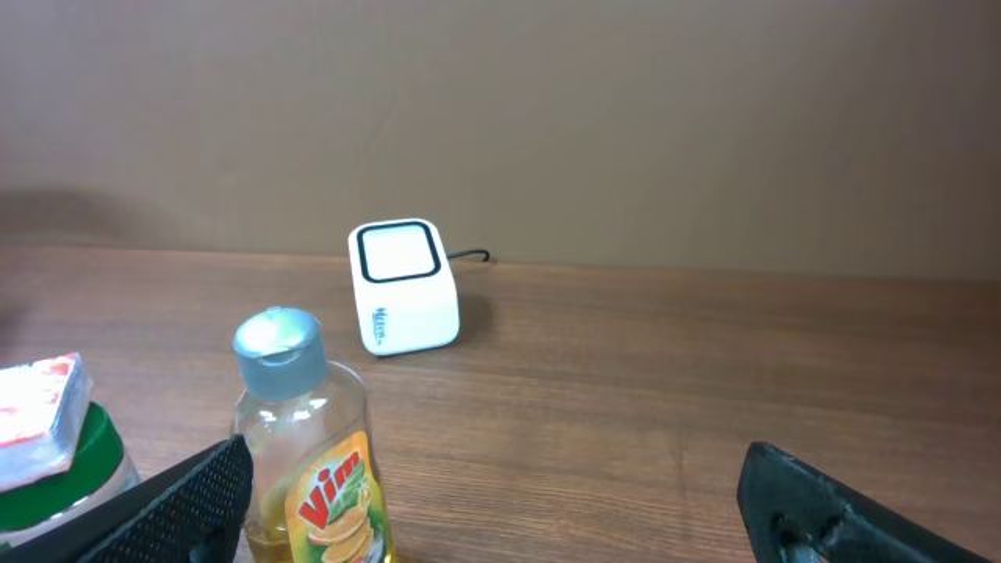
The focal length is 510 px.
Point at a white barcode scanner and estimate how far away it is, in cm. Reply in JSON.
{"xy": [401, 272], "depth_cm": 46.4}
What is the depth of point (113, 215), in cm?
70.7
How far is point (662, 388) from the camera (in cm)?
41.1
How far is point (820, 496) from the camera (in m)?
0.07
